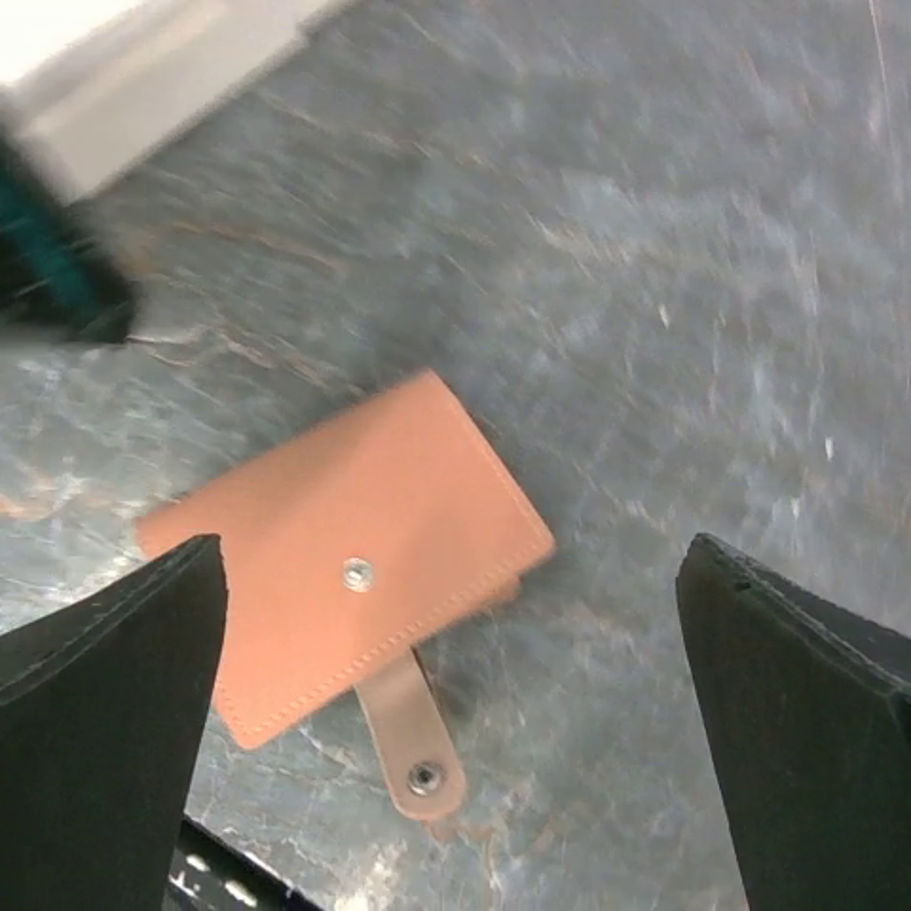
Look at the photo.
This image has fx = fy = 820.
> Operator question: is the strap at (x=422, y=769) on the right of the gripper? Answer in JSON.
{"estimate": false}
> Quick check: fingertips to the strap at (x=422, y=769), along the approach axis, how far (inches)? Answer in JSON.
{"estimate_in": 0.2}
